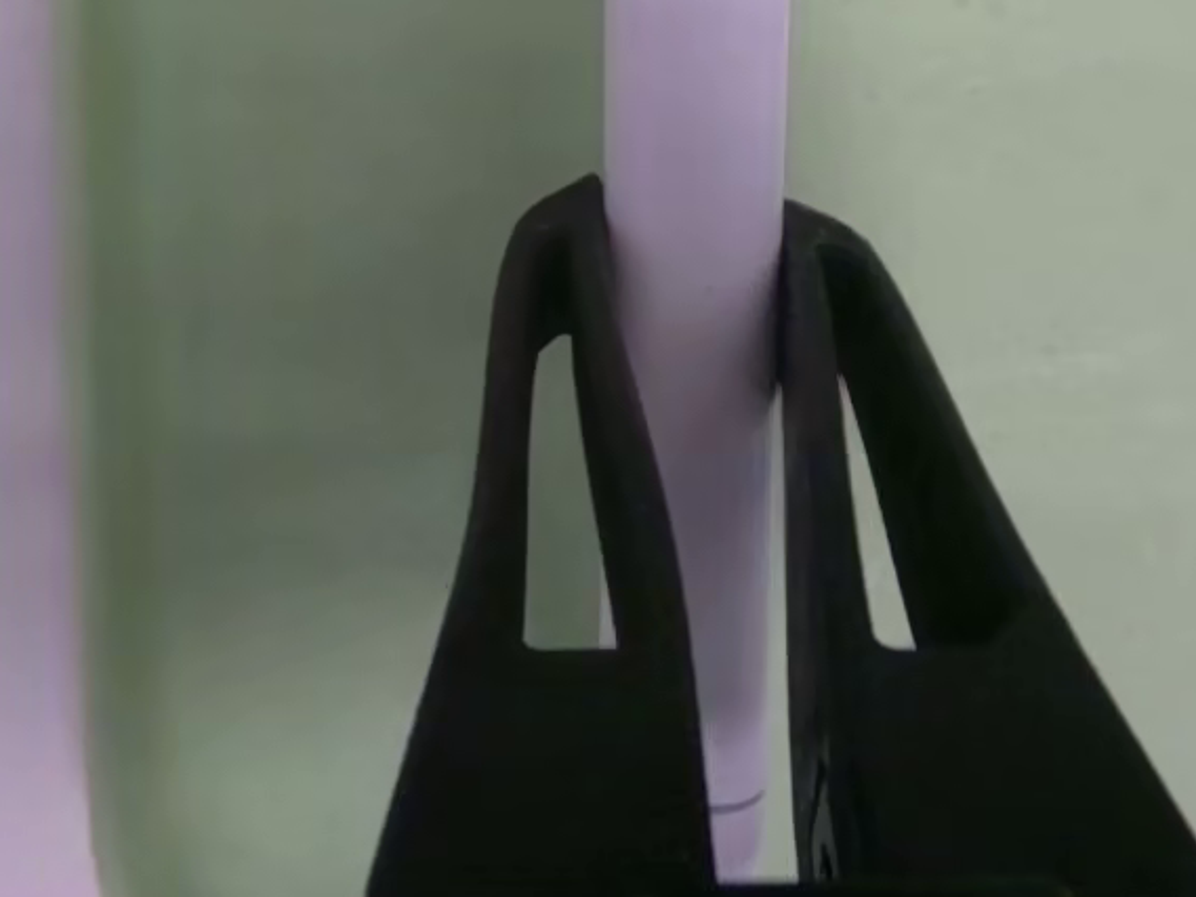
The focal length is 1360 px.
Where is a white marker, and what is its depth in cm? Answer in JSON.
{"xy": [692, 59], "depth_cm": 14.3}
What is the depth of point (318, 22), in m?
0.15
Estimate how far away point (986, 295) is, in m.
0.15
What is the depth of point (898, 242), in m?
0.15
